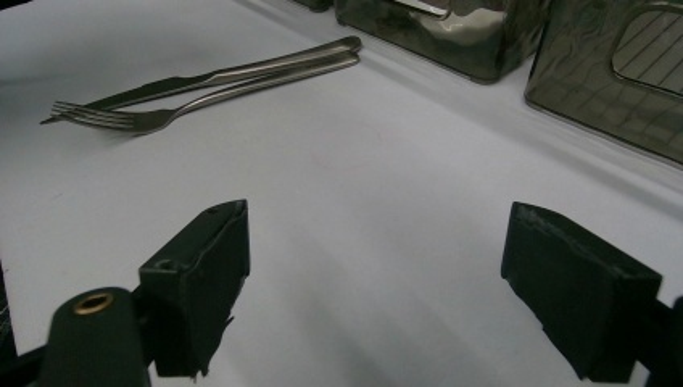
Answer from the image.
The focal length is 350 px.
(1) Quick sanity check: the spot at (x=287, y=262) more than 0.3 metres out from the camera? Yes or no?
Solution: No.
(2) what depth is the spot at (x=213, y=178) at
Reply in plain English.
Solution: It's about 0.189 metres away.
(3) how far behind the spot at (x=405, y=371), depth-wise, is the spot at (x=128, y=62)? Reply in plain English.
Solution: Roughly 0.175 metres farther from the camera.
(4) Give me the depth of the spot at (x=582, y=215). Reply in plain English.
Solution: It's 0.148 metres away.
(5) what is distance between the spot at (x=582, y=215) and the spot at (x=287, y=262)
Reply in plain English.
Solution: Just about 0.127 metres.
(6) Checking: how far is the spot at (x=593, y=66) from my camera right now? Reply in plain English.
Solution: Around 0.161 metres.
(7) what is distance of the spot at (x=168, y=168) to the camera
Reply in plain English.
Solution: Close to 0.199 metres.
